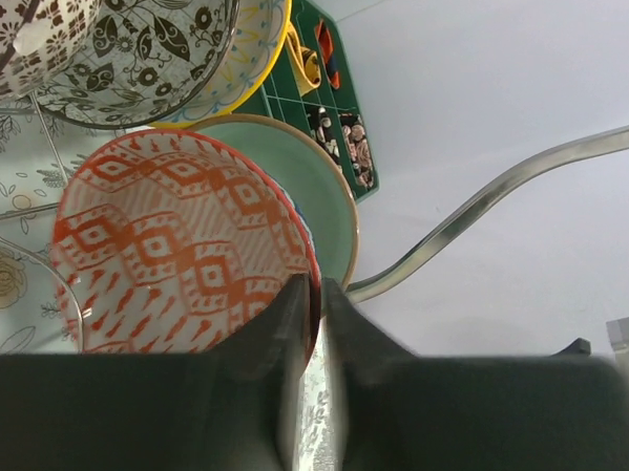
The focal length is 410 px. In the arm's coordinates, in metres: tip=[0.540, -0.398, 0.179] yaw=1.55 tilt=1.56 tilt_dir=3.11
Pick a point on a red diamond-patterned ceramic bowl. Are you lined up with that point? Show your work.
Red diamond-patterned ceramic bowl: at (180, 239)
Where the gripper would land if lowered vertically: (124, 330)
Gap right in the picture ≈ -0.006 m (measured parallel to the ground, though from here the point appears right of the landing spot)
Gap up in the picture ≈ 0.039 m
Picture right, in the arm's axes = (cos(yaw), sin(yaw)) = (cos(1.55), sin(1.55)) = (0.021, 1.000)
Picture up, in the arm's axes = (-sin(yaw), cos(yaw)) = (-1.000, 0.021)
Move = gap right · picture right + gap up · picture up = -0.006 · (0.021, 1.000) + 0.039 · (-1.000, 0.021) = (-0.039, -0.005) m
Target = tip + move = (0.540, -0.398) + (-0.039, -0.005) = (0.501, -0.403) m
Distance to move = √((-0.039)² + (-0.005)²) = 0.039 m
Lined up (within 0.02 m)? 0.039 ≥ 0.02, so no
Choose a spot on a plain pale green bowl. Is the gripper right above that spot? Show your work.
Plain pale green bowl: at (285, 152)
Where the gripper would land if lowered vertically: (124, 330)
Gap right in the picture ≈ -0.001 m
Gap up in the picture ≈ 0.081 m
Picture right, in the arm's axes = (cos(yaw), sin(yaw)) = (cos(1.55), sin(1.55)) = (0.021, 1.000)
Picture up, in the arm's axes = (-sin(yaw), cos(yaw)) = (-1.000, 0.021)
Move = gap right · picture right + gap up · picture up = -0.001 · (0.021, 1.000) + 0.081 · (-1.000, 0.021) = (-0.081, 0.001) m
Target = tip + move = (0.540, -0.398) + (-0.081, 0.001) = (0.459, -0.397) m
Distance to move = √((-0.081)² + 0.001²) = 0.081 m
Lined up (within 0.02 m)? 0.081 ≥ 0.02, so no
